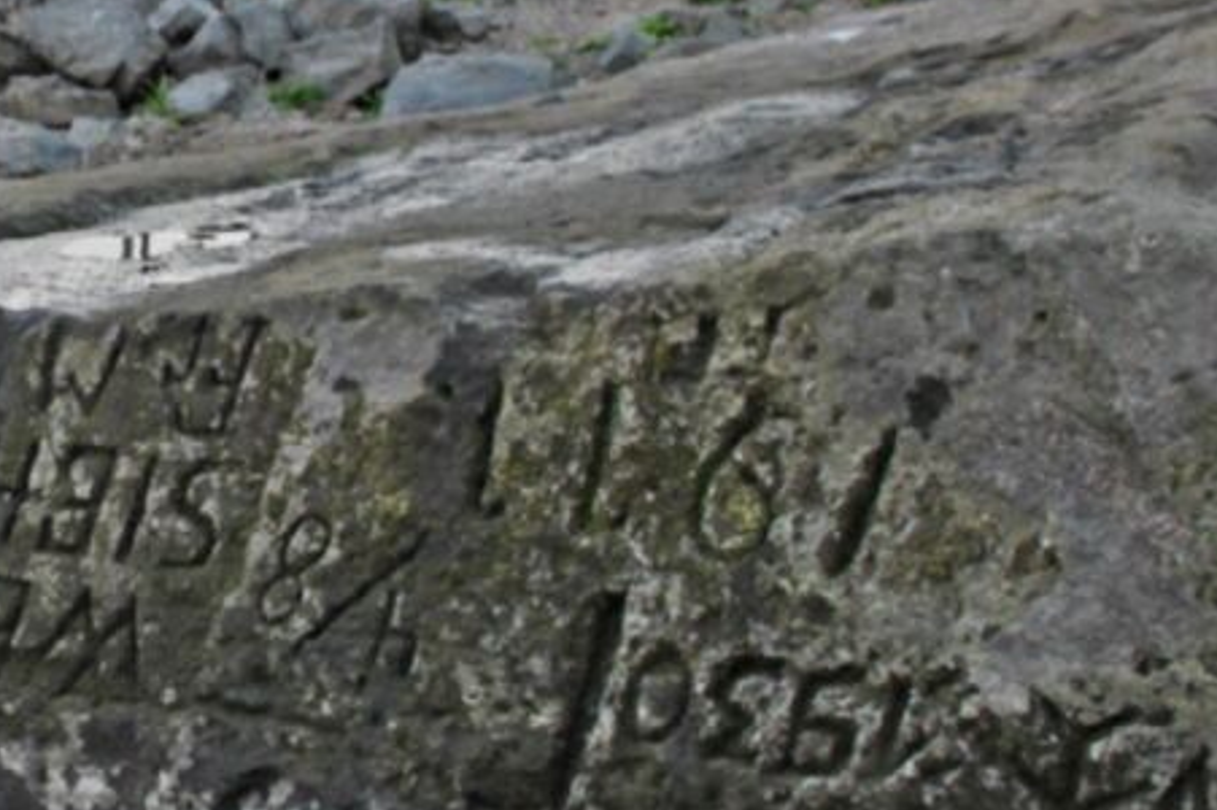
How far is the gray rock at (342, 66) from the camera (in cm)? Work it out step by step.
Edge pixels: (282, 81), (401, 52)
Physical size ≈ 38.1 cm
Apparent size = √((401 - 282)² + (81 - 52)²) = 122 px
Focal length ≈ 3240 px
Depth = focal length · physical size / apparent size = 3240 · 38.1 / 122 = 1011.8 cm
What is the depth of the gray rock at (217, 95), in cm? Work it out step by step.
Edge pixels: (164, 98), (259, 83)
Physical size ≈ 30.9 cm
Apparent size = √((259 - 164)² + (98 - 83)²) = 96 px
Depth = focal length · physical size / apparent size = 3240 · 30.9 / 96 = 1042.9 cm
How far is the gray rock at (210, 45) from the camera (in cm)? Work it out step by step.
Edge pixels: (168, 60), (241, 44)
Physical size ≈ 25.3 cm
Apparent size = √((241 - 168)² + (60 - 44)²) = 75 px
Depth = focal length · physical size / apparent size = 3240 · 25.3 / 75 = 1093.0 cm
